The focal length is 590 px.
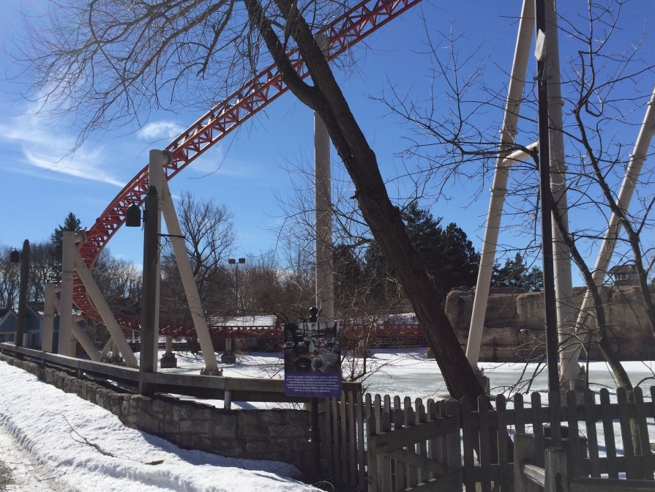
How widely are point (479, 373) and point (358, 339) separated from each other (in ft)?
11.7

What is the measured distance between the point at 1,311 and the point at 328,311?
6628 cm

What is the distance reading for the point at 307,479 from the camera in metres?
6.57

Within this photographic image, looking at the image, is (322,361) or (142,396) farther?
(142,396)

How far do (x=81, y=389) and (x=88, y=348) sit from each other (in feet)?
36.6

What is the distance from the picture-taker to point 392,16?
14806 mm

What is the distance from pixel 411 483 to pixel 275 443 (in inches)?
105

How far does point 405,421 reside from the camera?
4988 millimetres

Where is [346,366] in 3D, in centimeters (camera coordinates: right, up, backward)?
(32, -206, -1002)

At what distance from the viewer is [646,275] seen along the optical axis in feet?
18.6

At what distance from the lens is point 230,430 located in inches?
286

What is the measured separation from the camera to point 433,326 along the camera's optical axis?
19.8ft

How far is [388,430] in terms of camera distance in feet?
15.0

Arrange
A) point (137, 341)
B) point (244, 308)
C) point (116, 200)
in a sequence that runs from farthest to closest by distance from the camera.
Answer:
point (137, 341)
point (116, 200)
point (244, 308)

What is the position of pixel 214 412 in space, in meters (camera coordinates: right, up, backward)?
(-1.43, -2.11, -7.42)

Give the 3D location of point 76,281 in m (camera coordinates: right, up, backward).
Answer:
(-10.35, -1.46, -24.09)

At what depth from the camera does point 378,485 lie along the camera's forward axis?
441 cm

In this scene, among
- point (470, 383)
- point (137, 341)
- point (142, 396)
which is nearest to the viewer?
point (470, 383)

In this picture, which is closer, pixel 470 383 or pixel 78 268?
pixel 470 383

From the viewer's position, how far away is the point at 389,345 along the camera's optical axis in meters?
27.2

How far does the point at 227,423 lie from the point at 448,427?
331 cm

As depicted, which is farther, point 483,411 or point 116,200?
point 116,200

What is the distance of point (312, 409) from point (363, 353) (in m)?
2.71
